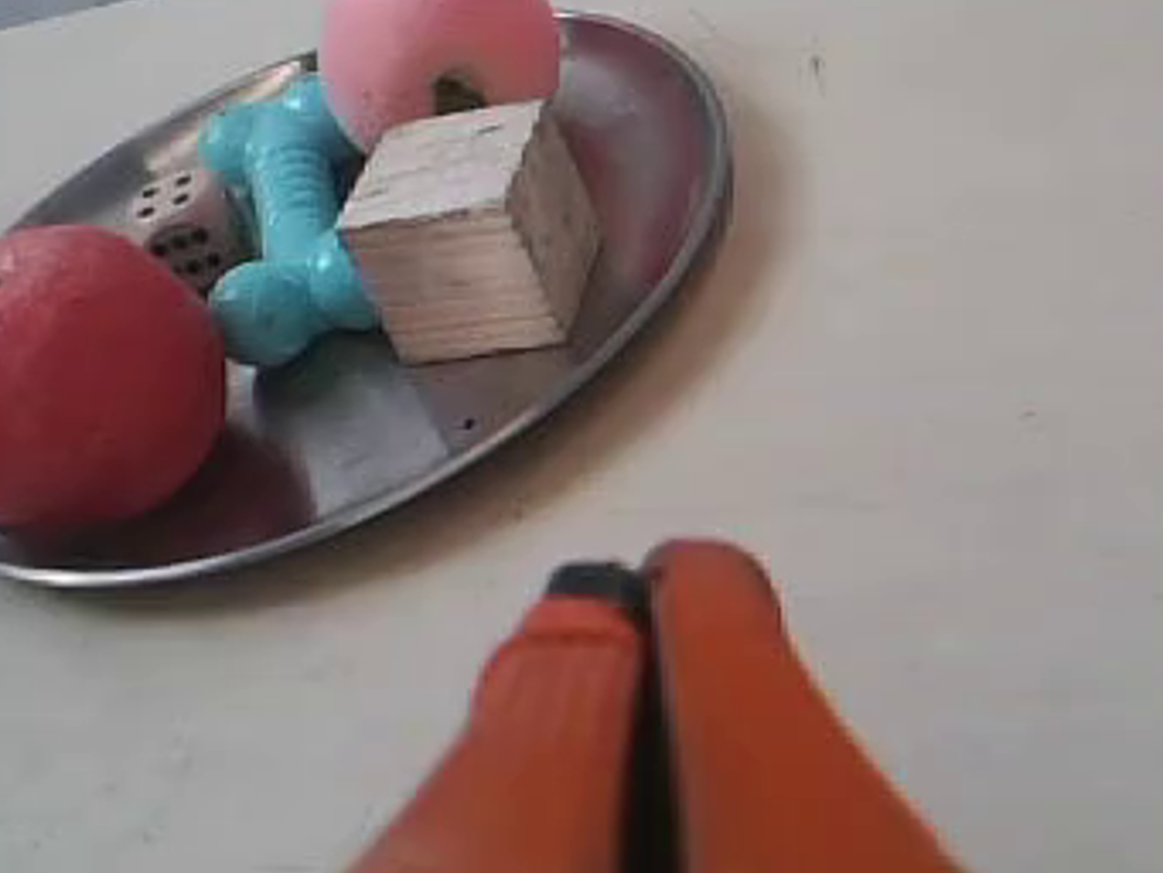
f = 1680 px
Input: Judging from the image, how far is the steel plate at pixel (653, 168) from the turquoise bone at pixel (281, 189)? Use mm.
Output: approx. 116 mm
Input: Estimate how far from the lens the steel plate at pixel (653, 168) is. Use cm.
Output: approx. 51.0 cm
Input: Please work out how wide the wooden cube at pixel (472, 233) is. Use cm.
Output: approx. 6.9 cm
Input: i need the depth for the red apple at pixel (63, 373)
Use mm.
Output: approx. 421 mm
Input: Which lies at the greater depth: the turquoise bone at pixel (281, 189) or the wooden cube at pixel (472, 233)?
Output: the turquoise bone
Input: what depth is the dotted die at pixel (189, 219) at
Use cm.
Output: approx. 54.5 cm
